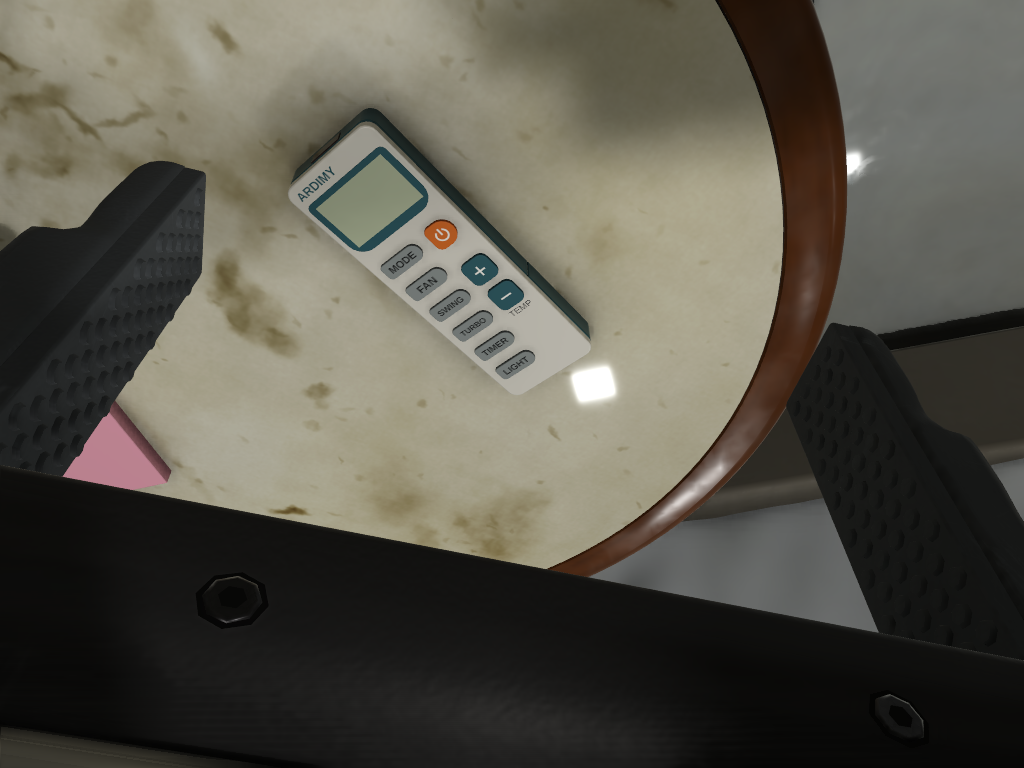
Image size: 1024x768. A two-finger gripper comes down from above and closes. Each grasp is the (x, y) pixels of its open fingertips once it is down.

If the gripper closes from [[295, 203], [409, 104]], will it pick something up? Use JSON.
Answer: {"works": false, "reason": "off_balance"}

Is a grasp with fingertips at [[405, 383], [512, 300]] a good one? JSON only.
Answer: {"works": false, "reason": "finger_hits_object"}

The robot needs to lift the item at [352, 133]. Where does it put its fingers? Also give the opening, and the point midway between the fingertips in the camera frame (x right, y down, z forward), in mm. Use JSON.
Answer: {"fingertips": [[395, 301], [511, 216]], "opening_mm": 78, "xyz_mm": [-30, -62, 422]}

